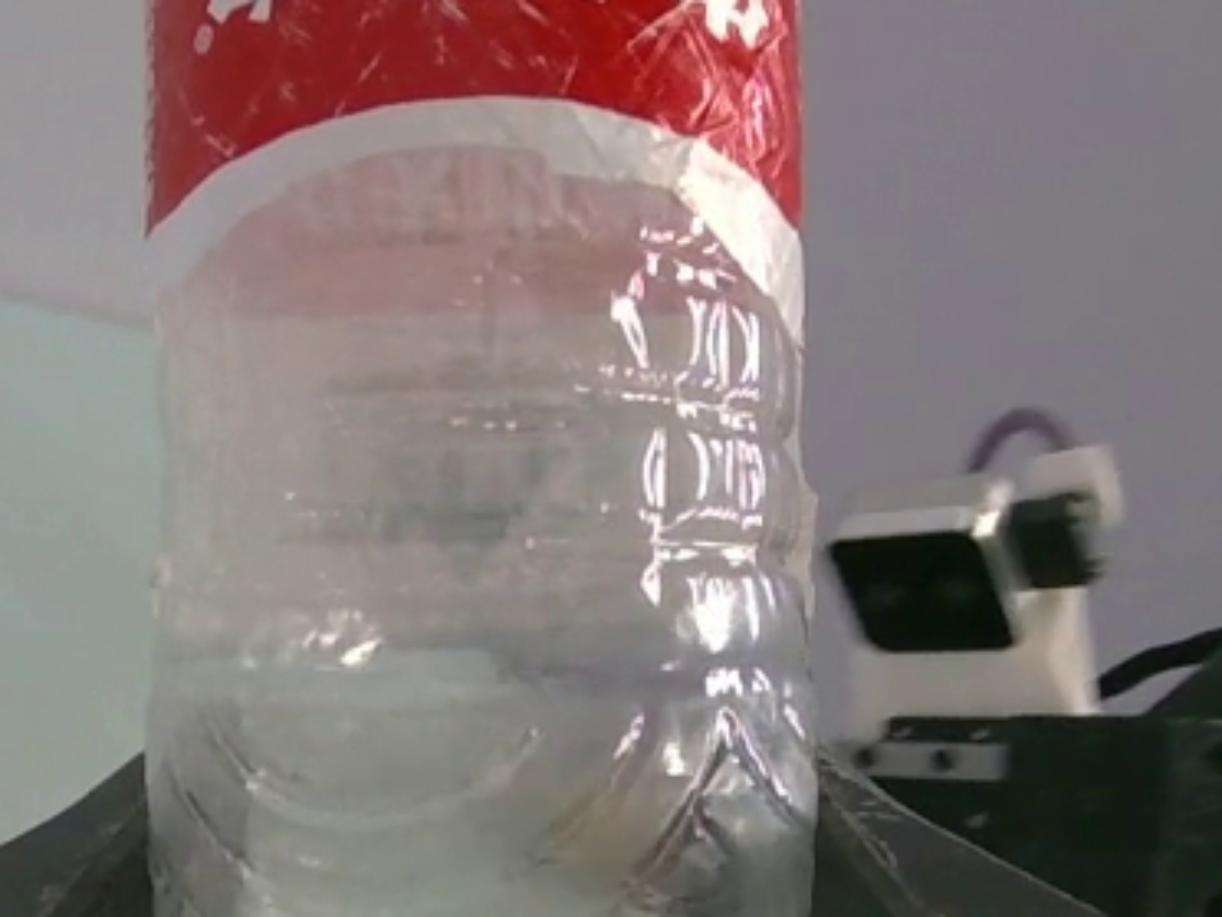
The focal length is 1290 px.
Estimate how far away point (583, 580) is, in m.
0.100
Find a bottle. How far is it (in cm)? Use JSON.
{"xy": [484, 777], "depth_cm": 9.8}
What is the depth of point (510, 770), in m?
0.098
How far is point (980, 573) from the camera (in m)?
0.310
